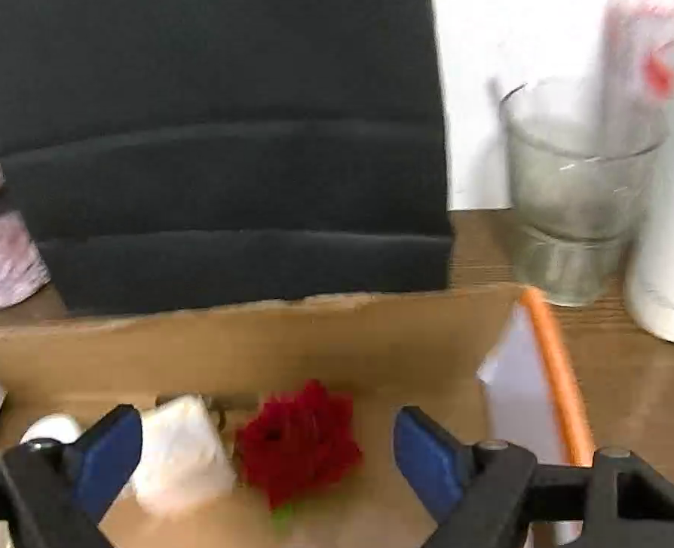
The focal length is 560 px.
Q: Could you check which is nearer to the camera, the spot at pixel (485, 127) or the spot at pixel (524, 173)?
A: The spot at pixel (524, 173).
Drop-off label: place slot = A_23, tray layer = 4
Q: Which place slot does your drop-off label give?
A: The place slot is A_23.
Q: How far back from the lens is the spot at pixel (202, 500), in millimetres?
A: 234 mm.
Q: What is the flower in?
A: An open cardboard box
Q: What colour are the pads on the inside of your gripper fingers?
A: Dark blue
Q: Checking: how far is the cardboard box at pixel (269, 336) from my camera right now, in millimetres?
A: 242 mm.
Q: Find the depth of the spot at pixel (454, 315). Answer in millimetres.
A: 229 mm.
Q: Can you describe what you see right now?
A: My gripper is over an open cardboard box holding a red artificial-looking flower and a white object, with a black panel and a clear glass behind it on a wooden surface.
